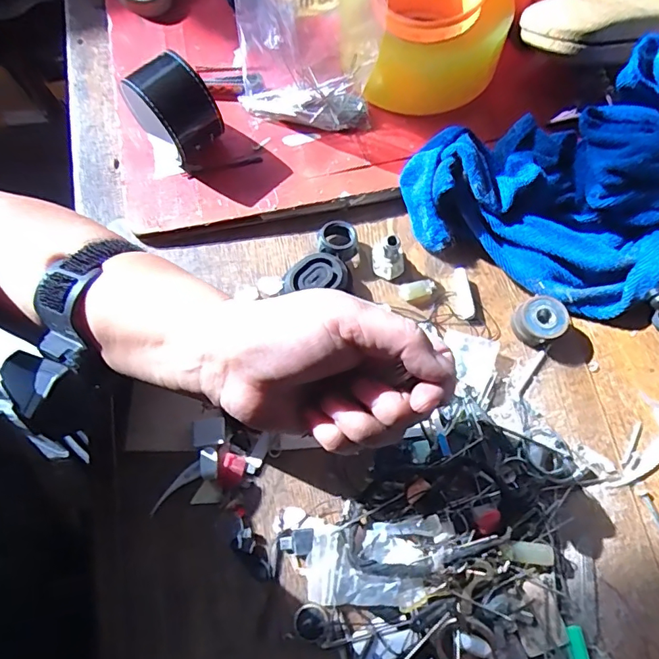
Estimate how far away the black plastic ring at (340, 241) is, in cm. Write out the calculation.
Opposite edges: (343, 221), (343, 262)
Real size ≈ 2.8 cm
Size in pixels = 262 − 221 = 41 px
Focal length ≈ 490 px
Depth = focal length × real size ÷ size in pixels = 490 × 2.8 ÷ 41 = 33.5 cm
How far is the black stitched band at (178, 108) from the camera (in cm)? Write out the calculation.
Opposite edges: (143, 65), (206, 144)
Real size ≈ 7.1 cm
Size in pixels = √((206 − 143)² + (144 − 65)²) = 101 px
Depth = focal length × real size ÷ size in pixels = 490 × 7.1 ÷ 101 = 34.4 cm
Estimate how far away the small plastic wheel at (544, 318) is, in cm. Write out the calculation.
Opposite edges: (514, 333), (566, 309)
Real size ≈ 3.8 cm
Size in pixels = √((566 − 514)² + (333 − 309)²) = 57 px
Depth = focal length × real size ÷ size in pixels = 490 × 3.8 ÷ 57 = 32.7 cm
